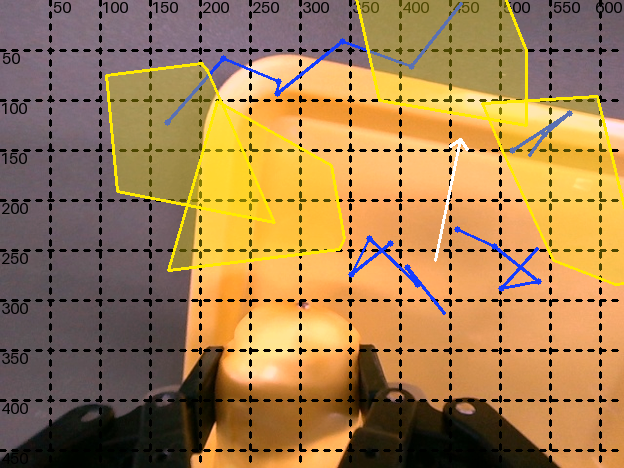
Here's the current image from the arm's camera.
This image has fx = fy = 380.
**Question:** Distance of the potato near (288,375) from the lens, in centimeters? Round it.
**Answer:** 14 centimetres

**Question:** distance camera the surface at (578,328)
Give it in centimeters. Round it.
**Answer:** 22 centimetres

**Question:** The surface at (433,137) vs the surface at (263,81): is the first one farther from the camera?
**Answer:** yes

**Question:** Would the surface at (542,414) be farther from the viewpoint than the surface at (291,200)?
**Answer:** yes

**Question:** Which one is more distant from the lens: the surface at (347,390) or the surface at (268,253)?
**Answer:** the surface at (268,253)

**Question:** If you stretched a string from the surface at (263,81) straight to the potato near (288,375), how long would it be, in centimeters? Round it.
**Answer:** 12 centimetres

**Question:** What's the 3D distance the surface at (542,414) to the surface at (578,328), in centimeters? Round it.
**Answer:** 6 centimetres

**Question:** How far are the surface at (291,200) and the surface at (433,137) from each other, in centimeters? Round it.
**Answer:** 8 centimetres

